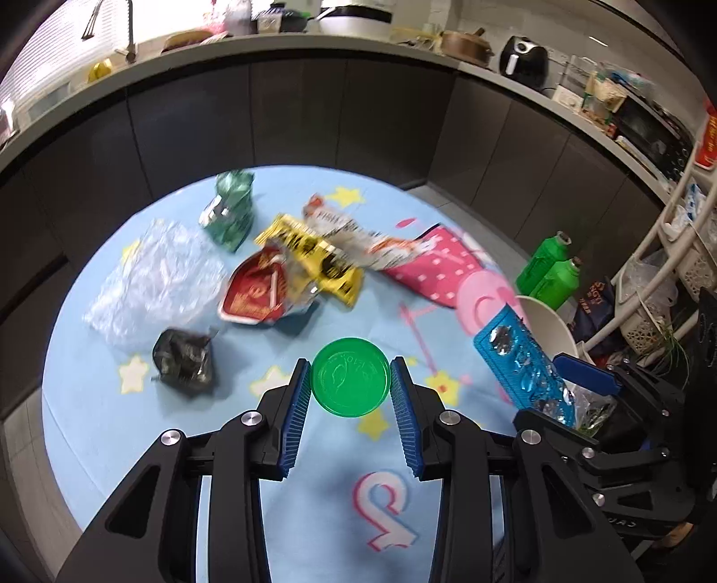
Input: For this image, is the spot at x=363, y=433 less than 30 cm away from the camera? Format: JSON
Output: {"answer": true}
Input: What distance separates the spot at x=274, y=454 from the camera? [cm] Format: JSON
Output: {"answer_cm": 6.8}
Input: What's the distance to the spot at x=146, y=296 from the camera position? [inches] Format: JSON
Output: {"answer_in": 7.3}
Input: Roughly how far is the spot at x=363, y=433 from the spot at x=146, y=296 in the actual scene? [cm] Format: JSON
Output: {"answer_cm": 20.7}
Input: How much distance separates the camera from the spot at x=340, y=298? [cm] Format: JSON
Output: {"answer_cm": 24.4}
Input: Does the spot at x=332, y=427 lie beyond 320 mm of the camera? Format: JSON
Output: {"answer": false}
